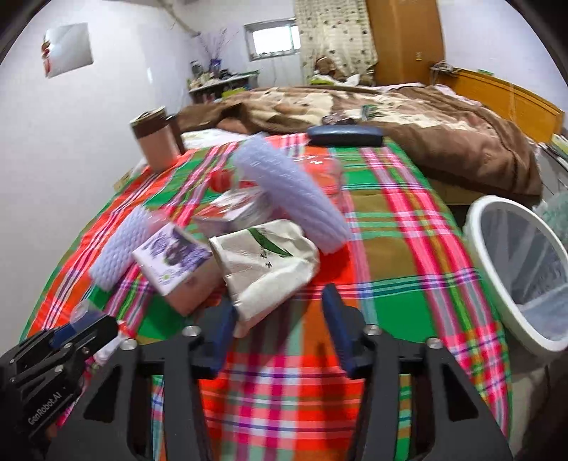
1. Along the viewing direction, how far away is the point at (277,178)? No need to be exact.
159 mm
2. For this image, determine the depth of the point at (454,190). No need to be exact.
556 mm
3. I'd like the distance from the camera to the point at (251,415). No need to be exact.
96 mm
